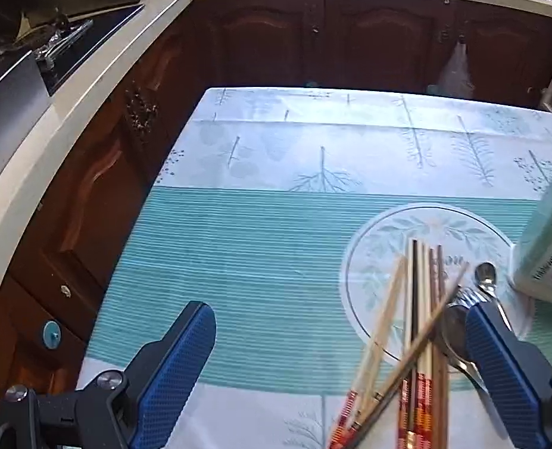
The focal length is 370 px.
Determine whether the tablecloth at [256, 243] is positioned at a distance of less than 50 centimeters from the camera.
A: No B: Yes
B: Yes
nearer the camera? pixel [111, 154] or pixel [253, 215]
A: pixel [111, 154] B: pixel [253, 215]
B: pixel [253, 215]
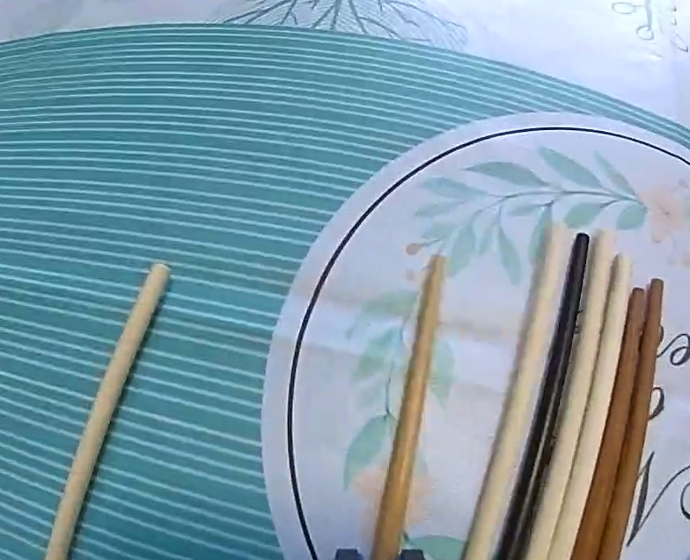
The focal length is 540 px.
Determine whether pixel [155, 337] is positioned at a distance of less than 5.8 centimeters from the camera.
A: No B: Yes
A: No
